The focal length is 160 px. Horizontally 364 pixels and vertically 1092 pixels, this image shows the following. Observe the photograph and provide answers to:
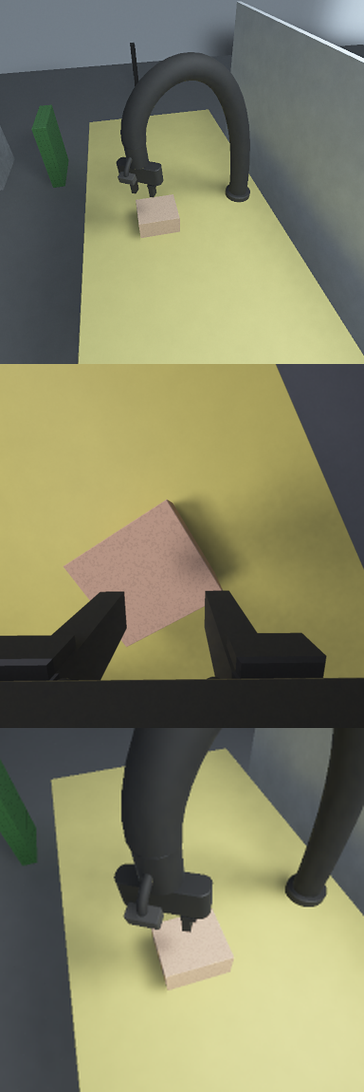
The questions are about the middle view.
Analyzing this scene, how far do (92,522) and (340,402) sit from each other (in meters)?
1.50

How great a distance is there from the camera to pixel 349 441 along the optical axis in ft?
3.22

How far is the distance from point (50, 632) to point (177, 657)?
209 millimetres

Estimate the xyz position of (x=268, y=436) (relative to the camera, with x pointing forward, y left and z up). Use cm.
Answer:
(19.3, -10.4, 13.1)

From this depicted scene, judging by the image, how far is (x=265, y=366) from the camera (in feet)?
0.59

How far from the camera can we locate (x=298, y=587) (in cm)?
23.2

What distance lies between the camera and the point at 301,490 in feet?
0.67

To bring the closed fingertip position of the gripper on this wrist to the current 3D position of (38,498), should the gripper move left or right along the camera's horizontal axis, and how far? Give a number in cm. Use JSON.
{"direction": "left", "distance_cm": 18.3}

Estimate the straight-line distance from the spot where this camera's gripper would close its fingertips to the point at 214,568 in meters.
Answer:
0.15

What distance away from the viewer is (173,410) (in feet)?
0.63

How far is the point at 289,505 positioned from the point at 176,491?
0.486 ft

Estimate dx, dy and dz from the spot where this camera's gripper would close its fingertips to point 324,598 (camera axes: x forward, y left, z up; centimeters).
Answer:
(13.9, -21.6, -3.9)

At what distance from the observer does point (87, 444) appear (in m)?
0.20

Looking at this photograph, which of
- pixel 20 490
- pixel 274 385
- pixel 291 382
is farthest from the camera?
pixel 291 382

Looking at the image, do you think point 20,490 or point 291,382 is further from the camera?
point 291,382

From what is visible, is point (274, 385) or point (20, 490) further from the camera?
point (20, 490)

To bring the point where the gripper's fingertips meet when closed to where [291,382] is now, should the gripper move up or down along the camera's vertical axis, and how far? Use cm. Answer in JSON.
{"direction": "up", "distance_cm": 97.4}

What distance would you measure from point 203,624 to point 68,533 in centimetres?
23.7

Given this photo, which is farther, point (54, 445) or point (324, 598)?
point (324, 598)

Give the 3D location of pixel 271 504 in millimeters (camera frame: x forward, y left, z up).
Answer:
(210, -116, 53)

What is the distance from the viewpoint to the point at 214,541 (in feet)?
0.73

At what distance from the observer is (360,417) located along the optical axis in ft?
3.13

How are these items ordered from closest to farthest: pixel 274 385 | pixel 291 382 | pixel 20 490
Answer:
1. pixel 274 385
2. pixel 20 490
3. pixel 291 382

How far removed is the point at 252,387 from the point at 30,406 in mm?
262

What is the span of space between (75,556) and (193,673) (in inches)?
10.44

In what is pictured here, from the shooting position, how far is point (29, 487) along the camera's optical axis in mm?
214

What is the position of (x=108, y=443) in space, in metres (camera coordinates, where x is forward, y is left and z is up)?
(0.200, 0.090, 0.127)
